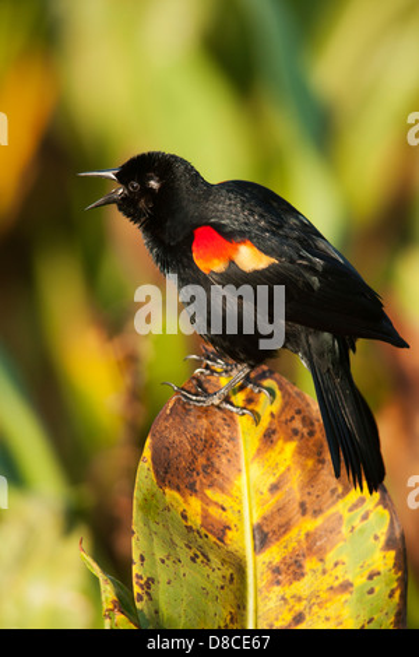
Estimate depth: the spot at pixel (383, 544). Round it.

around 21 inches

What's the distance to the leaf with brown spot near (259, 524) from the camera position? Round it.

around 22 inches

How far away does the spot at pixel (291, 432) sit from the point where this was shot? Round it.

around 22 inches

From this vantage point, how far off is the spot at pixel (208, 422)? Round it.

around 23 inches

